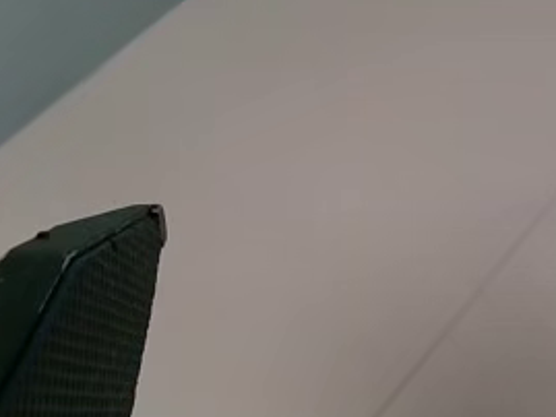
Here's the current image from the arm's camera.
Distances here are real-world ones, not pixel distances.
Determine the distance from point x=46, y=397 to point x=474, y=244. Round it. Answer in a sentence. I get 30 cm.
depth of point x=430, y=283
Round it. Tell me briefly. 35 cm or so.
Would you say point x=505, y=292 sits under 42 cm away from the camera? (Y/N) Y
